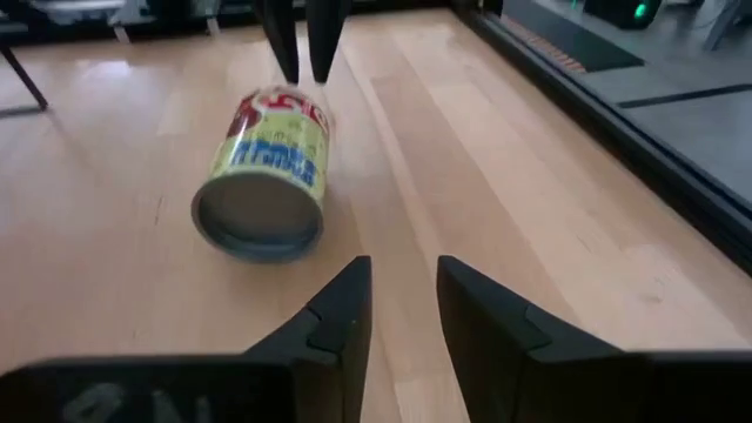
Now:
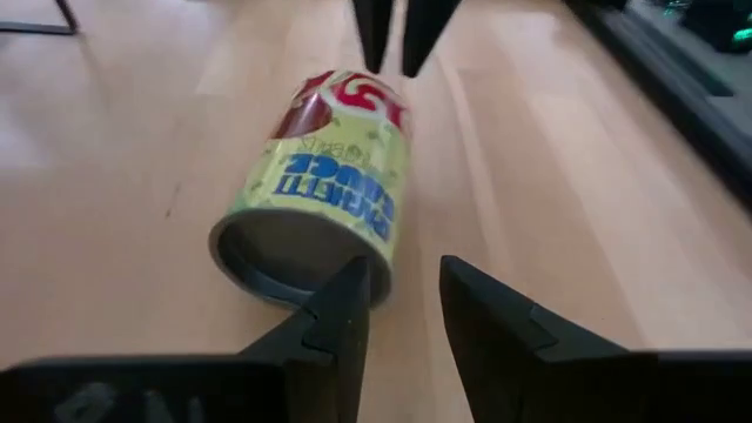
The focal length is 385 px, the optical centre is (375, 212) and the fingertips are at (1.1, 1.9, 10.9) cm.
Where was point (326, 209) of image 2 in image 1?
[265, 169]
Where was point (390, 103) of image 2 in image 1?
[305, 103]
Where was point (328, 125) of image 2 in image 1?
[260, 122]
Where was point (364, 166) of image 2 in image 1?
[289, 142]
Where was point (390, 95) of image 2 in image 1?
[306, 98]
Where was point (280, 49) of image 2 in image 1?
[221, 90]
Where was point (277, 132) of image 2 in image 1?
[227, 134]
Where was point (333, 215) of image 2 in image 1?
[270, 172]
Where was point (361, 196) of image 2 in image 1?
[288, 160]
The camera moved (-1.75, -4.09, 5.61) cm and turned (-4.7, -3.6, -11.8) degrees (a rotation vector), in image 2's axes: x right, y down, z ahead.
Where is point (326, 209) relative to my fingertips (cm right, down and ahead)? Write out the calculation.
Match in image 1: (265, 169)
Lens distortion: small
Without the rotation = (265, 169) rotated by (4.7, 3.6, 11.8) degrees = (303, 119)
Disparity in y = 119 − 209 = -90 px
Pixels from centre = 119 − 212 = -93 px
Depth = (focal length × move down − pixels from centre × move ahead) / disparity = (385 × (-4.09) − (-93) × 5.61) / (-90) = (-1574.65 − (-521.73)) / (-90) = -1052.92 / (-90) = 11.7 cm
Right of the camera = (x − centre x) × depth / focal length = (326 − 375) × 11.7 / 385 = -1.5 cm
Down from the camera = (y − centre y) × depth / focal length = (209 − 212) × 11.7 / 385 = -0.1 cm
From the fingertips = (right, down, depth) − fingertips = (-1.5, -0.1, 11.7) − (1.1, 1.9, 10.9) = (-2.6, -2.0, 0.8) cm
Is that point where the fingertips would close? maybe
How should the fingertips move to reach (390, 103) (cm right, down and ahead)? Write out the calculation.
Match in image 1: (305, 103)
Lens distortion: small
Without the rotation = (305, 103) rotated by (4.7, 3.6, 11.8) degrees = (355, 59)
Disparity in y = 59 − 103 = -44 px
Pixels from centre = 59 − 212 = -153 px
Depth = (focal length × move down − pixels from centre × move ahead) / disparity = (385 × (-4.09) − (-153) × 5.61) / (-44) = (-1574.65 − (-858.33)) / (-44) = -716.32 / (-44) = 16.3 cm
Right of the camera = (x − centre x) × depth / focal length = (390 − 375) × 16.3 / 385 = 0.6 cm
Down from the camera = (y − centre y) × depth / focal length = (103 − 212) × 16.3 / 385 = -4.6 cm
From the fingertips = (right, down, depth) − fingertips = (0.6, -4.6, 16.3) − (1.1, 1.9, 10.9) = (-0.5, -6.5, 5.4) cm
Is that point where the fingertips would close? no
